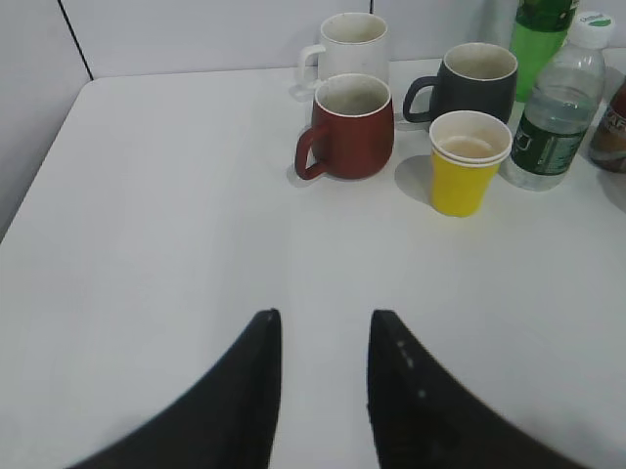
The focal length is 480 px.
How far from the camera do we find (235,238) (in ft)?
1.50

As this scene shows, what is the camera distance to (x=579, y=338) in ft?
1.23

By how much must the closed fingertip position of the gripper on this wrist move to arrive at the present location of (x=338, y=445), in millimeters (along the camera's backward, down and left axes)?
(-206, 117, -15)

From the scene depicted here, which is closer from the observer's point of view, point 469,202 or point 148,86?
point 469,202

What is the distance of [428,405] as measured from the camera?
0.08m

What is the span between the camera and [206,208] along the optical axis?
48.4 cm

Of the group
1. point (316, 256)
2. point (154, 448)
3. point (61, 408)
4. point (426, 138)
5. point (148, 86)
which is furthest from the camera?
point (148, 86)

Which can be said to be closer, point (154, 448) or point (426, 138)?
point (154, 448)

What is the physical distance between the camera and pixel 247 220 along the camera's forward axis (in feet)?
1.55

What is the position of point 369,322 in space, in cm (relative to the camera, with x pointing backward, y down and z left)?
(-39.0, 8.5, -4.5)

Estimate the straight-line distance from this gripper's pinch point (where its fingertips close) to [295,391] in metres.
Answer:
0.25

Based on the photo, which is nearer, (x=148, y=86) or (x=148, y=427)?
(x=148, y=427)

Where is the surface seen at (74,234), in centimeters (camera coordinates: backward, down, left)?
(-46.6, 1.5, 22.9)

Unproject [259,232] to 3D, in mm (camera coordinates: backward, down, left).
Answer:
(-461, 13, 51)

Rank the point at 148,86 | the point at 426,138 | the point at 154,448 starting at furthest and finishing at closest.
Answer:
1. the point at 148,86
2. the point at 426,138
3. the point at 154,448

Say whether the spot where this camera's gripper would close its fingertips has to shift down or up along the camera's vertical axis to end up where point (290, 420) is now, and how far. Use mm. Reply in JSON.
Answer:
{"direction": "down", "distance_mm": 106}

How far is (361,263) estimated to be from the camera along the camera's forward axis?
1.415 ft

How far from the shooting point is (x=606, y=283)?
40.7 centimetres

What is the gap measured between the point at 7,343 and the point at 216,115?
332 millimetres

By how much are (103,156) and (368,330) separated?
360 mm

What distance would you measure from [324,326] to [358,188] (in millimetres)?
167

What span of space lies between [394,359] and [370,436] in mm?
268

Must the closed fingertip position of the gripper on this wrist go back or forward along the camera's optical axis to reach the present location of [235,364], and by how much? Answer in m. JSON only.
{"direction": "back", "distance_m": 0.030}

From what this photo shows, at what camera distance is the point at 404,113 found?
54.0cm

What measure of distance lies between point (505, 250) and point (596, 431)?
0.16m

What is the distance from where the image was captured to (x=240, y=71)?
661 millimetres

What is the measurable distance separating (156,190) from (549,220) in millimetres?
392
